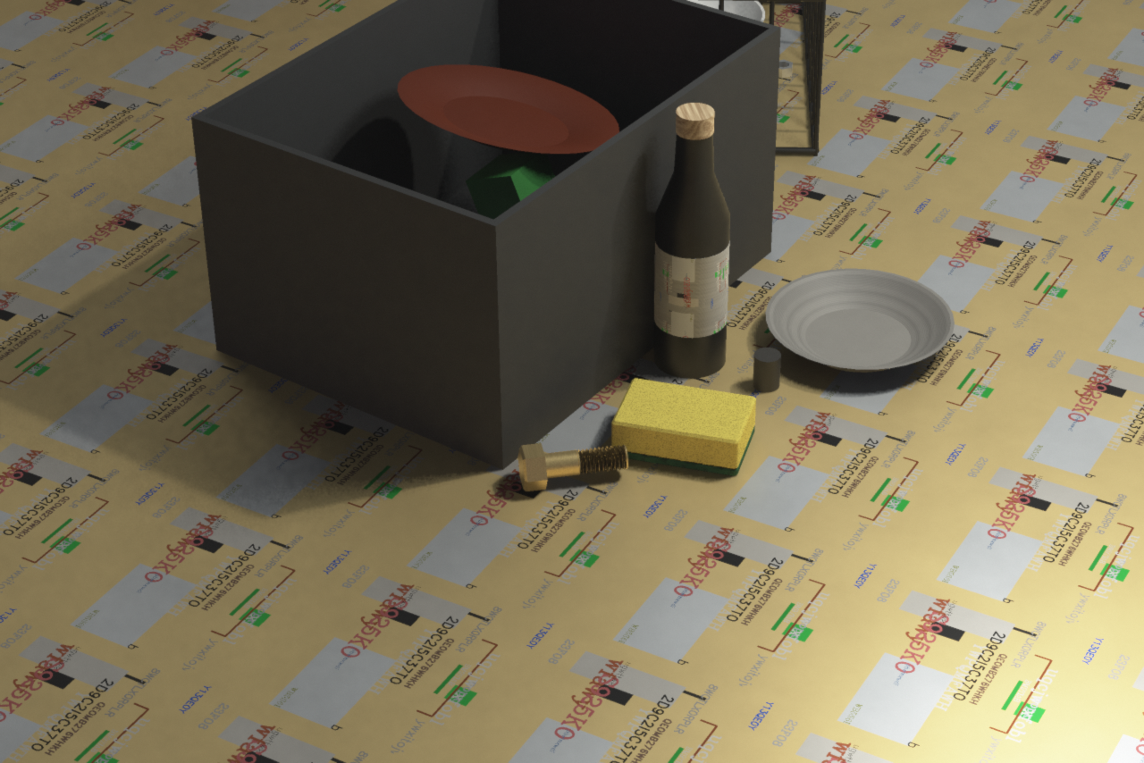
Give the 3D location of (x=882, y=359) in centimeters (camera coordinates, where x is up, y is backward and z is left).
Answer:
(1.8, -200.8, -25.7)

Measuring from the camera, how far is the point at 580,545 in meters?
1.811

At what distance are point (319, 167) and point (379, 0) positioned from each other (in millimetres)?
788

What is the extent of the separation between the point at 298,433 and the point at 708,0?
0.815 meters

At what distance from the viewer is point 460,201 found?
2234 mm

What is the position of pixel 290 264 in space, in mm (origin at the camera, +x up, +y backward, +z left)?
(93, -1925, 223)

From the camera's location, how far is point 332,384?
1.966 metres

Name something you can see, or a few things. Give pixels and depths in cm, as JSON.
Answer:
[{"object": "bottle", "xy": [692, 255], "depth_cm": 192.8}, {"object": "cap", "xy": [767, 369], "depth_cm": 196.4}]

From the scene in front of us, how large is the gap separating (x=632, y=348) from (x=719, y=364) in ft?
0.241

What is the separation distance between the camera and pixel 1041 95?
7.892 ft

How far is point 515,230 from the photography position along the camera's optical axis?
5.879ft

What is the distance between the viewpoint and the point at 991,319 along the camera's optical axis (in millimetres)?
2065

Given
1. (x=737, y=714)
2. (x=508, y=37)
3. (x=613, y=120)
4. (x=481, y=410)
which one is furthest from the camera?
(x=508, y=37)

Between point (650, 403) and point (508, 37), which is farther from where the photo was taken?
point (508, 37)

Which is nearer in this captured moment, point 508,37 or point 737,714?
point 737,714

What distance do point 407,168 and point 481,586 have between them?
52.9 centimetres

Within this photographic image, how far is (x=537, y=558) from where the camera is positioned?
1798 mm

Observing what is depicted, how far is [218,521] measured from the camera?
184.0 cm
